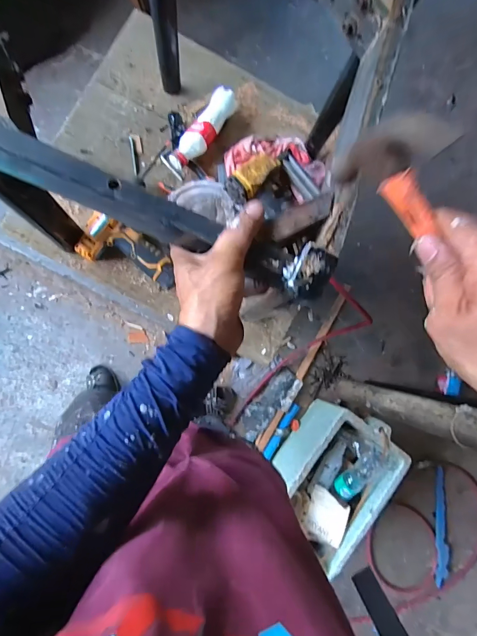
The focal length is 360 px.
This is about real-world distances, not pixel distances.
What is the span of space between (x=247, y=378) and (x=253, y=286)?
89.0cm

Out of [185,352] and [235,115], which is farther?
[235,115]

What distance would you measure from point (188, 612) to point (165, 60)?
79.2 centimetres

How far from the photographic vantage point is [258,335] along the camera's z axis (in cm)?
75.5

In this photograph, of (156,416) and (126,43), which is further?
(126,43)

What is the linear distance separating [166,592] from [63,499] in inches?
3.80

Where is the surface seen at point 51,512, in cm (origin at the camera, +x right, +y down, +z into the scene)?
(-12.9, 13.5, 25.1)

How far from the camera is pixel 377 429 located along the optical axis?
1.000 metres

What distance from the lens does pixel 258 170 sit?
0.705m

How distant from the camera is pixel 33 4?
1135 millimetres

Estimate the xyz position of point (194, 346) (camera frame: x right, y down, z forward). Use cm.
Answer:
(-3.6, 2.3, 29.5)

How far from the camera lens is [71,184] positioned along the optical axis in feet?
1.060

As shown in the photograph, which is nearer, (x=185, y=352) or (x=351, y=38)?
(x=185, y=352)

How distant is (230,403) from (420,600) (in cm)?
96.2

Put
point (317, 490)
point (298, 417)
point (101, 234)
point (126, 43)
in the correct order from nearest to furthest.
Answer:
point (101, 234)
point (126, 43)
point (317, 490)
point (298, 417)

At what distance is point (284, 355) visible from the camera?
126.3cm

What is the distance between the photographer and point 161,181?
0.737 meters

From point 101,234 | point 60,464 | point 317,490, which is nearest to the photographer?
point 60,464

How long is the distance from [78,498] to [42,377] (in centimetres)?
113.6

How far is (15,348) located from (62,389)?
8.54 inches

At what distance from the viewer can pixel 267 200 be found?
718 mm

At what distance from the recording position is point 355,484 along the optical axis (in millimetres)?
1016

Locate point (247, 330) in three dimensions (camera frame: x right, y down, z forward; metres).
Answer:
(0.020, 0.025, 0.751)
